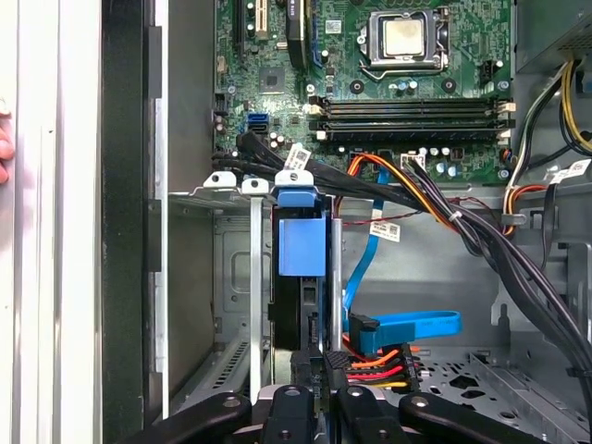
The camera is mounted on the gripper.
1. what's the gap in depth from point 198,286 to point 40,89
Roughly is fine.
68 millimeters
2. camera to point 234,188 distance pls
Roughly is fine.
171 millimeters
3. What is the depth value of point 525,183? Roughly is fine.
303 millimeters
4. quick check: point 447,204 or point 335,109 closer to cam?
point 447,204
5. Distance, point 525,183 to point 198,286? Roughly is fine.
279 millimeters
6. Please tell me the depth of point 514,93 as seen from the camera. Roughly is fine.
309 millimeters
